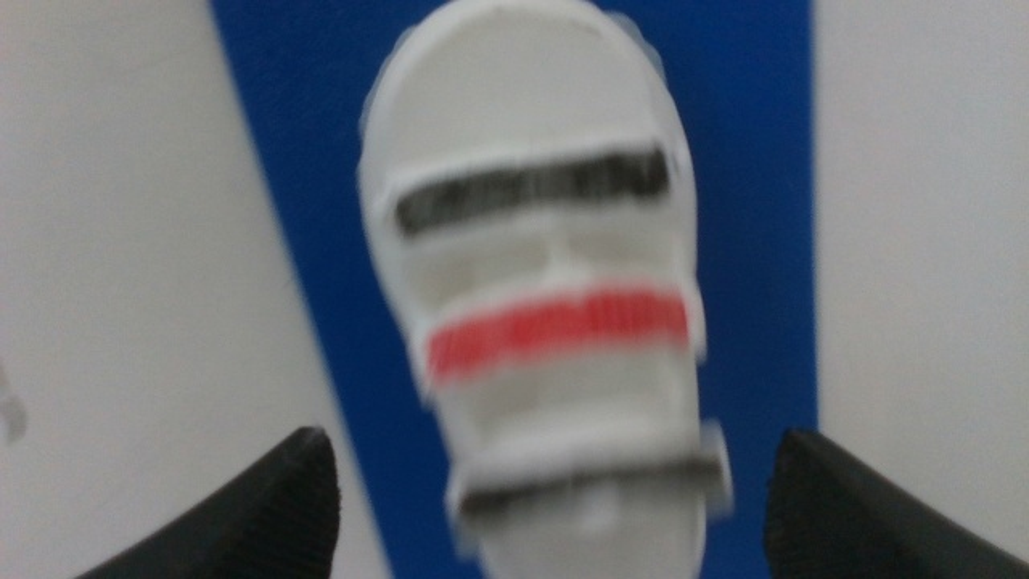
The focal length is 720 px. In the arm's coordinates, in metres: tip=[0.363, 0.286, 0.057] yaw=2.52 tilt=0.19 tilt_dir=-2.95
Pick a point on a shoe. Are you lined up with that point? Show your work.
Shoe: pixel (539, 322)
Spot straight below the gripper: (548, 489)
Offset right in the image ~ -0.002 m
Offset up in the image ~ 0.028 m
Image right, in the arm's axes = (cos(yaw), sin(yaw)) = (cos(2.52), sin(2.52)) = (-0.813, 0.582)
Image up, in the arm's axes = (-sin(yaw), cos(yaw)) = (-0.582, -0.813)
Move = offset right * image right + offset up * image up = -0.002 * (-0.813, 0.582) + 0.028 * (-0.582, -0.813) = (-0.015, -0.024) m
New position = tip + move = (0.363, 0.286) + (-0.015, -0.024) = (0.348, 0.262) m
Distance to move = sqrt((-0.015)**2 + (-0.024)**2) = 0.028 m
Lined up (within 0.02 m)? 0.028 >= 0.02, so no
